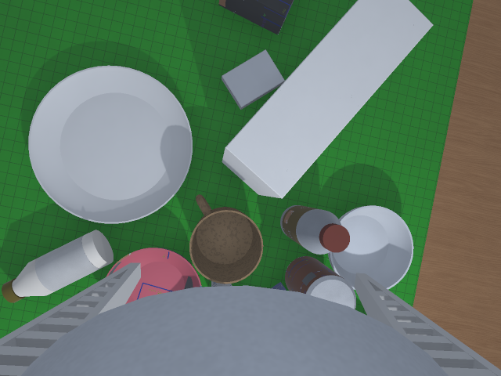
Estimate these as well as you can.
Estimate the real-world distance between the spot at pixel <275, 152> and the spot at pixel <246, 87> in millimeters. 205
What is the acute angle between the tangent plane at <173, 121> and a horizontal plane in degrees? 26
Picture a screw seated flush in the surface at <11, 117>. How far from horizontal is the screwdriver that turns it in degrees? 90
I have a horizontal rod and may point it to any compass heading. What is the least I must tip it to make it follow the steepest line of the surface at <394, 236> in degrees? 59
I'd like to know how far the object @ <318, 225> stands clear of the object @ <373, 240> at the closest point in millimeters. 16
